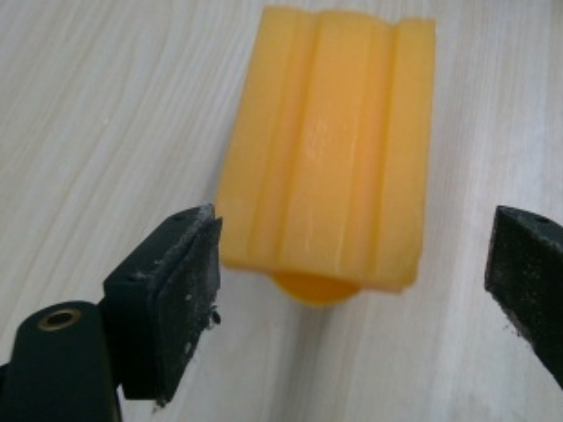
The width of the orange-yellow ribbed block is 7 cm.
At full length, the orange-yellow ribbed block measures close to 11 cm.
